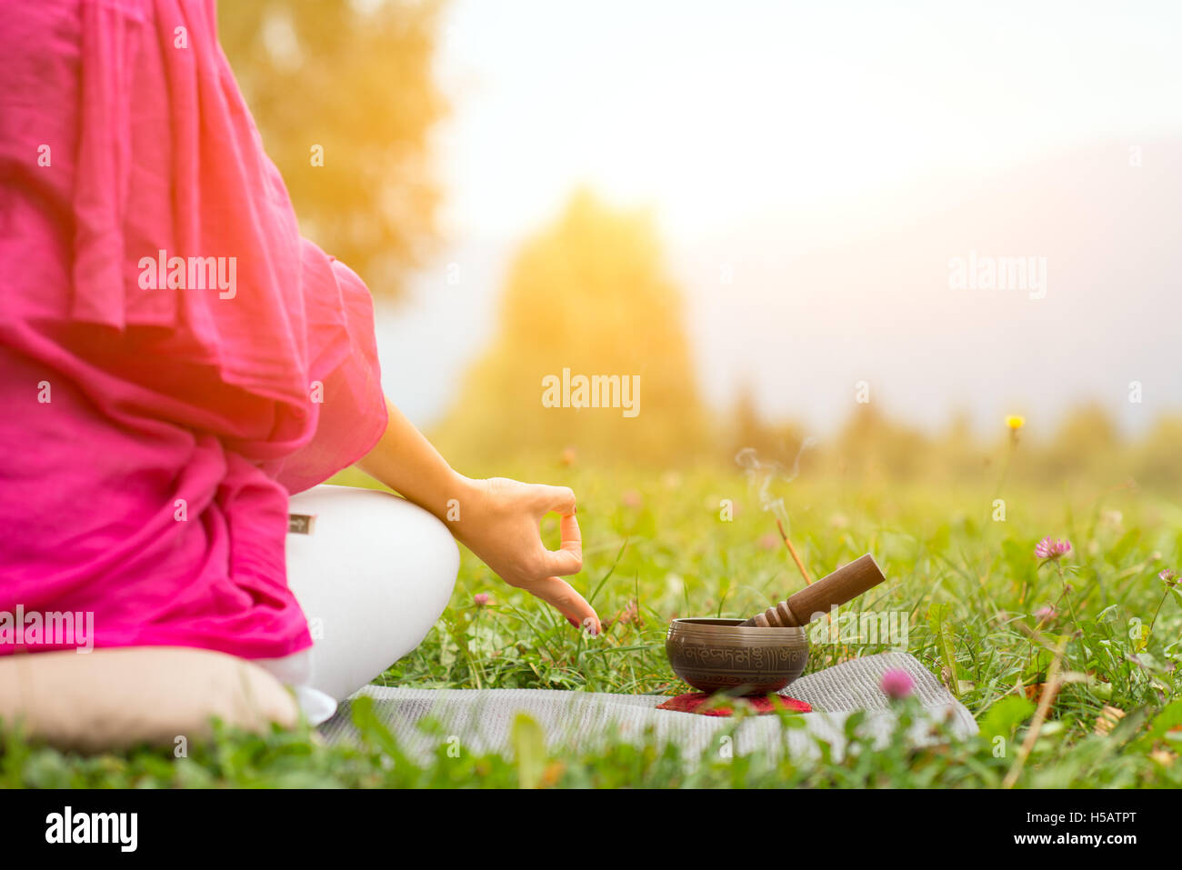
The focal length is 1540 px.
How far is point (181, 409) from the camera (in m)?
1.144
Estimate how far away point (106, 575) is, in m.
1.110
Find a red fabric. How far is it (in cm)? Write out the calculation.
Position in the image: (727, 711)
Edges: (657, 705), (811, 707)
Apparent span = sqrt((811 - 657)**2 + (707 - 705)**2) = 154 px
Real span ~ 13.8 cm
Depth = focal length * real span / apparent span = 1540 * 13.8 / 154 = 138.0 cm
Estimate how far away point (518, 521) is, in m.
1.411
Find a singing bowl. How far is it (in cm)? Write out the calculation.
Position in the image: (736, 655)
Edges: (666, 649), (807, 661)
Apparent span = sqrt((807 - 666)**2 + (661 - 649)**2) = 142 px
Real span ~ 12.6 cm
Depth = focal length * real span / apparent span = 1540 * 12.6 / 142 = 136.6 cm
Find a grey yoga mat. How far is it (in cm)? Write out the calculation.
Position in the image: (642, 715)
Edges: (320, 728), (964, 709)
Apparent span = sqrt((964 - 320)**2 + (728 - 709)**2) = 644 px
Real span ~ 55.7 cm
Depth = focal length * real span / apparent span = 1540 * 55.7 / 644 = 133.2 cm
